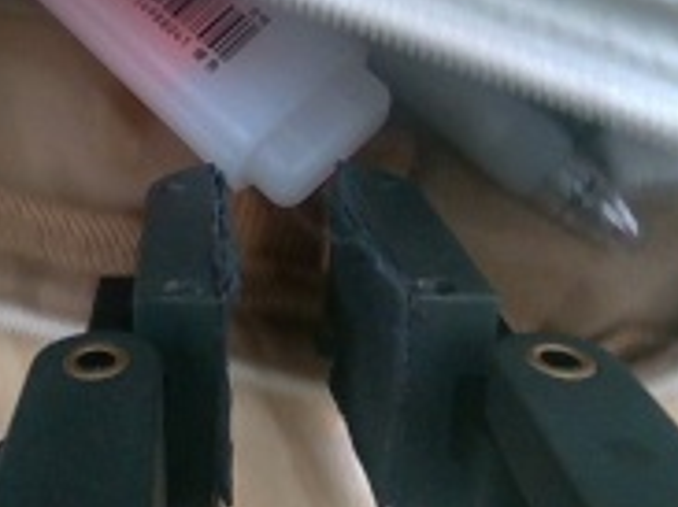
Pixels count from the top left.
Query: how far apart point x=602, y=283 and the pink-and-white tube at x=201, y=20
[a] 7.6 cm
[b] 16.6 cm
[c] 3.5 cm
Result: [a]
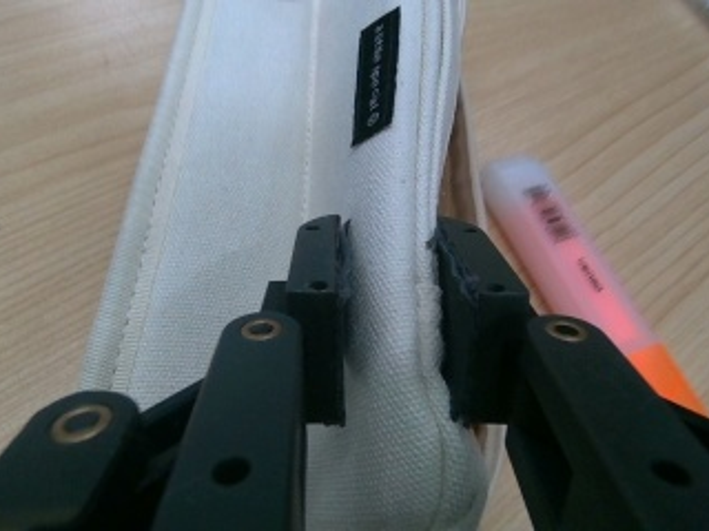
Query: how far apart the white fabric pencil case at x=286, y=167 and the orange highlighter at x=579, y=299
[a] 7.8 cm
[b] 11.4 cm
Result: [b]
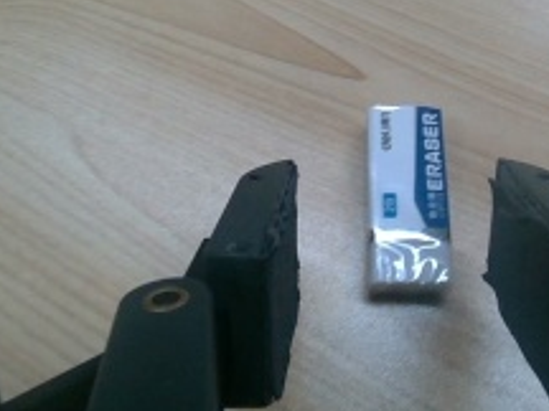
Query: how far apart the small white eraser at x=410, y=196 and point x=242, y=44
[a] 14.0 cm
[b] 6.7 cm
Result: [b]
